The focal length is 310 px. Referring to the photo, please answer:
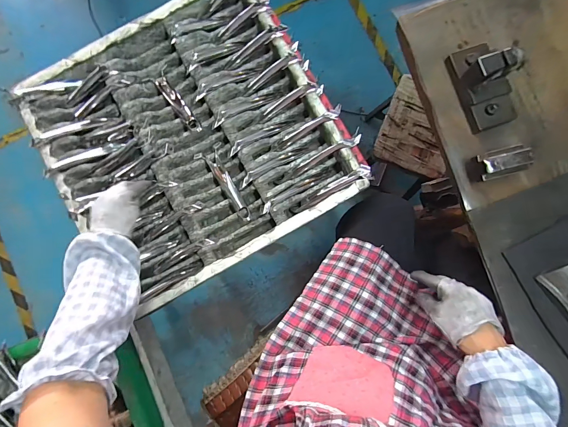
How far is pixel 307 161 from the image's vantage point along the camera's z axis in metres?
0.645

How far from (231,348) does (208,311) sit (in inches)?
6.53

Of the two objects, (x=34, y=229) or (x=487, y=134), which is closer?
(x=487, y=134)

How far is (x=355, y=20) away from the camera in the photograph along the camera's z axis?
49.86 inches

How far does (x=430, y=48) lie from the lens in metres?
0.502

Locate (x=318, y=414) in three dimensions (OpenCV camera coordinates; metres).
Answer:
(0.035, 0.202, 0.307)

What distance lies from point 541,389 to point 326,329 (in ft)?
0.891

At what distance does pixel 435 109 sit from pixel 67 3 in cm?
159.1

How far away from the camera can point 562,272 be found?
1.417ft

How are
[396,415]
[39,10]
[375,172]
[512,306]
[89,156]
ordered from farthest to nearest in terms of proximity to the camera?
1. [39,10]
2. [375,172]
3. [89,156]
4. [512,306]
5. [396,415]

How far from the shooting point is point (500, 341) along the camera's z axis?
0.386 meters

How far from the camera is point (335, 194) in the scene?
2.041 ft

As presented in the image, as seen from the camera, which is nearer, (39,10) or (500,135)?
(500,135)

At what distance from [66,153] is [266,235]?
1.425 feet

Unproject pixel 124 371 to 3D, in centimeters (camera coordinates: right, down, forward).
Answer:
(-28.4, 28.0, 54.2)

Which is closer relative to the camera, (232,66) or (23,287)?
(232,66)

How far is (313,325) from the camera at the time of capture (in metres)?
0.507

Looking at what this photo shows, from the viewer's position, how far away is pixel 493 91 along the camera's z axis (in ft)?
1.487

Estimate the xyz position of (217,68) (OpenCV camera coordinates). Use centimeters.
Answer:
(-14.2, -31.1, 65.6)

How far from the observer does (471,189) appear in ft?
1.564

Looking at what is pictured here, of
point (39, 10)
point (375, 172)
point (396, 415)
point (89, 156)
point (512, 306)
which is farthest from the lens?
point (39, 10)

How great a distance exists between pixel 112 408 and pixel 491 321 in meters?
0.640

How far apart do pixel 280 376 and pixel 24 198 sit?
129.6 centimetres
